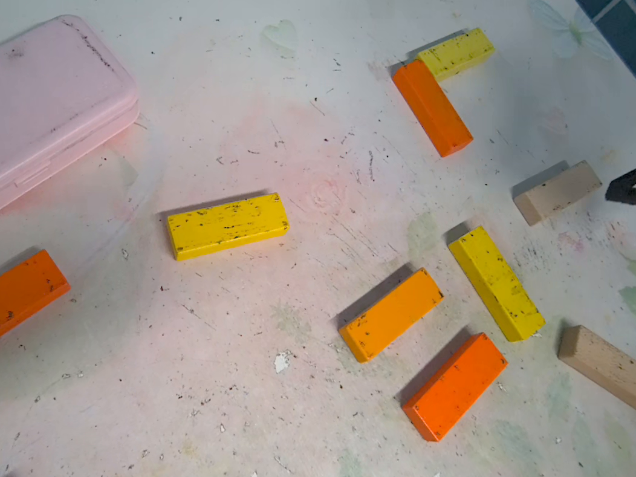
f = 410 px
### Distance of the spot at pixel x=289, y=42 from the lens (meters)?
0.394 m

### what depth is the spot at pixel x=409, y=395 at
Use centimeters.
32.0 cm

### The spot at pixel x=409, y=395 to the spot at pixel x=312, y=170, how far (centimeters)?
18.2 cm

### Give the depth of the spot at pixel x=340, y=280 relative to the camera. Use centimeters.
32.9 cm

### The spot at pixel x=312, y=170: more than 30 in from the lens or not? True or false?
false

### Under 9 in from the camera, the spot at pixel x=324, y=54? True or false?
false

